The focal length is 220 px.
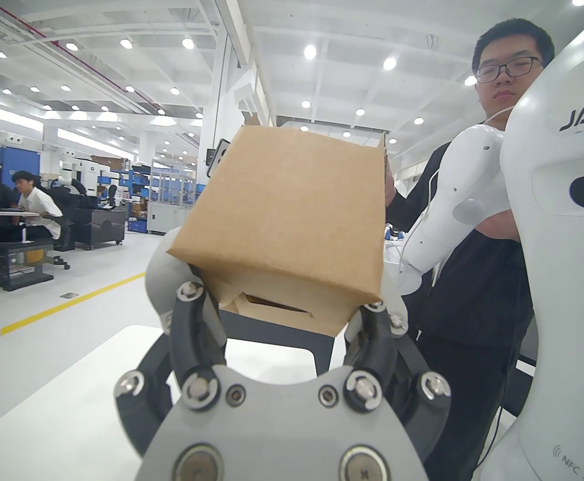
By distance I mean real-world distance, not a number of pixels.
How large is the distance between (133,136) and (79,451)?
7692mm

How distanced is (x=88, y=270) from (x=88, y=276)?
0.993ft

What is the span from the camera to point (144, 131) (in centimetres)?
594.5

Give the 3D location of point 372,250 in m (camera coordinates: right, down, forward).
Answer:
(0.037, 0.003, 0.091)

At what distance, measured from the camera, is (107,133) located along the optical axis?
19.084 feet

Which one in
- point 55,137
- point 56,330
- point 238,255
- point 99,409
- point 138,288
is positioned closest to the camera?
point 238,255

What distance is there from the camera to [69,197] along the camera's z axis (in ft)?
10.272

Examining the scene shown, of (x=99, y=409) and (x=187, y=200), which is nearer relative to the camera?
(x=99, y=409)

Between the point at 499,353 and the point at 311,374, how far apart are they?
471mm

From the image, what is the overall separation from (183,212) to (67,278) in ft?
11.786

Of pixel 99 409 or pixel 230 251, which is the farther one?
pixel 99 409

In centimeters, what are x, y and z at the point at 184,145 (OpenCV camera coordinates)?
(-290.5, -284.5, 619.0)

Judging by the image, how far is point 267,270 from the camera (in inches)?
3.38

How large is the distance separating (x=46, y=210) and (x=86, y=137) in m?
5.077

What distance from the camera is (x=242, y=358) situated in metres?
0.605

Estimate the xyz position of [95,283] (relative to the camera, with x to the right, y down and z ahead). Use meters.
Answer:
(-2.196, 0.453, 2.416)

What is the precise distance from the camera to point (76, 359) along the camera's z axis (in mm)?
1277

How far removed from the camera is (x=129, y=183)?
5739 millimetres

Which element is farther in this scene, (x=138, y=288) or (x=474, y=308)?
(x=138, y=288)

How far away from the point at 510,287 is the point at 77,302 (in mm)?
2935

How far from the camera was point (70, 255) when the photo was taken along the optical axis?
326.3 centimetres

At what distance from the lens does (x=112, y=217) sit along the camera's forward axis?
3951 millimetres

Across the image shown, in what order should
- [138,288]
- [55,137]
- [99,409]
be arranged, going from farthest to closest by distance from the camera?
[55,137]
[138,288]
[99,409]
